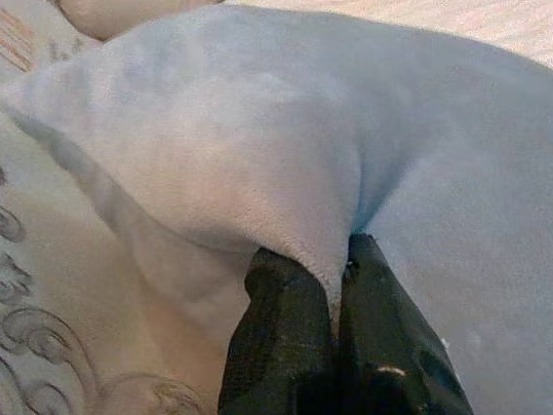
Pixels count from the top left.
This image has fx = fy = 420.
Which one is less deep in the scene, point (278, 269) or point (356, 178)?
Answer:
point (278, 269)
Verify: point (112, 126) has smaller depth from the camera than point (344, 165). Answer yes or no.
Answer:
no
What is the distance between the camera and point (348, 85), in millimetres?
Answer:
roughly 121 mm
What's the depth of point (507, 304) in this frame, in millimetres?
Answer:
roughly 93 mm
How far does point (522, 318) lie from the point of view of this shot, in millimetres?
Answer:
roughly 90 mm
